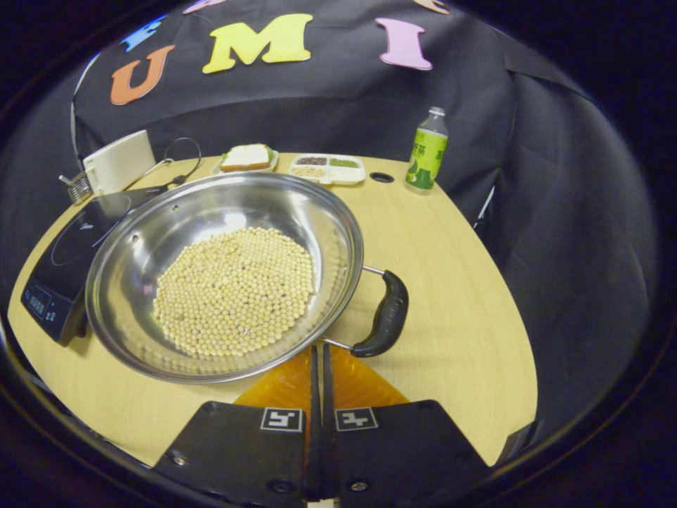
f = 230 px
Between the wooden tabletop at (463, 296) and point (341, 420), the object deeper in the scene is the wooden tabletop at (463, 296).
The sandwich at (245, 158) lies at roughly 17.3 inches from the camera.
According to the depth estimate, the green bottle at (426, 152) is 14.4 inches from the camera.
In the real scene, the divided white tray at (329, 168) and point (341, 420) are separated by 18.8 inches, point to point.
